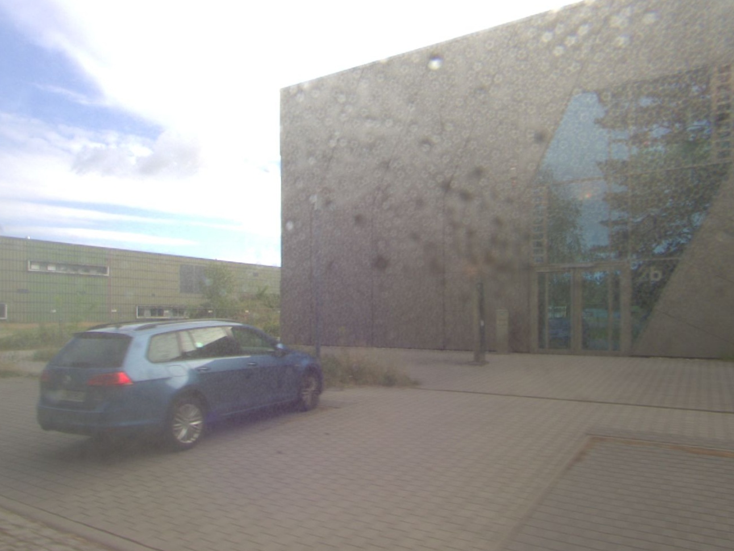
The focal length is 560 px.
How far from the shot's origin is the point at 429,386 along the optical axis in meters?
11.1

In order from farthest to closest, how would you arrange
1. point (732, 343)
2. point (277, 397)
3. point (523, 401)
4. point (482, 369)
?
1. point (732, 343)
2. point (482, 369)
3. point (523, 401)
4. point (277, 397)

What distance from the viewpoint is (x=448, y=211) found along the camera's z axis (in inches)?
739

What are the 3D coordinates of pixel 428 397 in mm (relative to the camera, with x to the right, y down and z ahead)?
(1064, 2045, 9699)

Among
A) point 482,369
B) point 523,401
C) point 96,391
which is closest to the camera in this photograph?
point 96,391

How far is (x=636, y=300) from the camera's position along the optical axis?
52.0 ft

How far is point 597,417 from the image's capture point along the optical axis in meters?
7.98

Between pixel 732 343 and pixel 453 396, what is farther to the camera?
pixel 732 343

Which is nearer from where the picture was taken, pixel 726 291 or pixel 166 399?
pixel 166 399

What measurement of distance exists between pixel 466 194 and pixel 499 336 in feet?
15.2

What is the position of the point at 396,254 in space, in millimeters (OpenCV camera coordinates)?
(999, -684, 19707)

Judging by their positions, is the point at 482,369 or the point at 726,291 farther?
the point at 726,291

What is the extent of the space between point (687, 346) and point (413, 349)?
7.90 m

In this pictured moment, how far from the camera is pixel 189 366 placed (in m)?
6.51

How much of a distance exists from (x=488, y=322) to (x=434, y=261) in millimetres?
2688

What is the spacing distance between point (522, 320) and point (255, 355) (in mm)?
11464

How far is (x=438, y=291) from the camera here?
61.6 feet

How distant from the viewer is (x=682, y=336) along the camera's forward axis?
49.9 ft

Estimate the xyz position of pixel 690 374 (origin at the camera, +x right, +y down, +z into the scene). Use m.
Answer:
(6.88, 2.04, 12.20)

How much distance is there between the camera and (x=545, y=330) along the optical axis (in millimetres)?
16971

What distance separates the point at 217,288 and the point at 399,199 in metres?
53.2

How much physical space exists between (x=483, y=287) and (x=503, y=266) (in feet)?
10.9

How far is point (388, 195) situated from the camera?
65.5 ft
